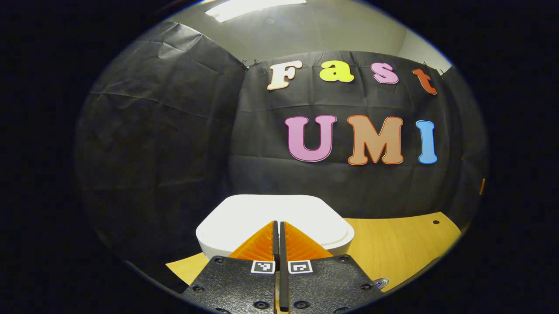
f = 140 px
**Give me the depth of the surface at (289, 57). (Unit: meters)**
0.842 m

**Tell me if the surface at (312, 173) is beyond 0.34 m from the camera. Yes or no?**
Yes

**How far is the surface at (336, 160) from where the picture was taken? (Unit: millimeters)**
742 mm

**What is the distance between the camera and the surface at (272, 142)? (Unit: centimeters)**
91.2 cm

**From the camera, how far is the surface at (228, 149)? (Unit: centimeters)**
92.5 cm

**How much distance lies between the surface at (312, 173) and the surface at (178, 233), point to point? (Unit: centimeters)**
87.0 cm

